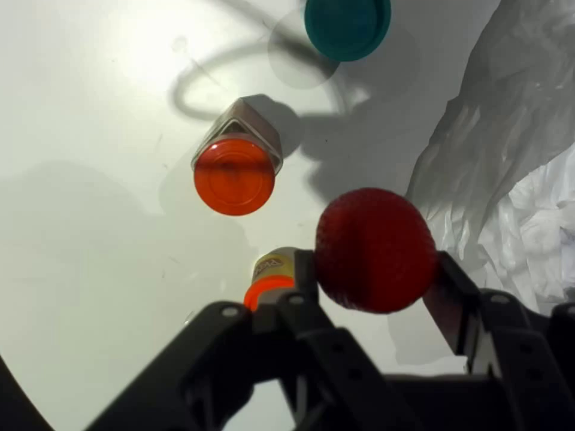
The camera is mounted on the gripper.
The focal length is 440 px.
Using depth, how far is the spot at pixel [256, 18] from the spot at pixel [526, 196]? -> 0.257 metres.
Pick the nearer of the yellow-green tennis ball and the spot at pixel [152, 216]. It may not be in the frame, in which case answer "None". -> None
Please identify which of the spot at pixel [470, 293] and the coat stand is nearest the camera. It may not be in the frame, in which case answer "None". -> None
